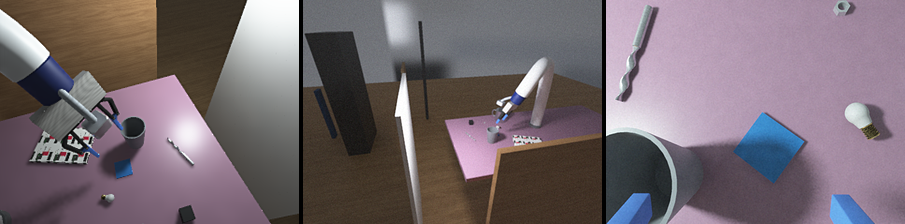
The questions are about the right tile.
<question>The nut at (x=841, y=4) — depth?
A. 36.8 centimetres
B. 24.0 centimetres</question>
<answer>B</answer>
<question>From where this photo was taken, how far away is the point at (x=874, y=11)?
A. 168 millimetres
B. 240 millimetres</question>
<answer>B</answer>
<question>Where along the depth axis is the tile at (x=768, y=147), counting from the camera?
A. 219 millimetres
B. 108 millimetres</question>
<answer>A</answer>
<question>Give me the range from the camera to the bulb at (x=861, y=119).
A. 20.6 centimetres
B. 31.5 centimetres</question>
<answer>A</answer>
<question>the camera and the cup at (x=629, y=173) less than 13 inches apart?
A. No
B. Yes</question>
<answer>B</answer>
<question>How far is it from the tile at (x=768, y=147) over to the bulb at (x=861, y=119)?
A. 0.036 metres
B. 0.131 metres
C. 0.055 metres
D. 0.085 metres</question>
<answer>D</answer>
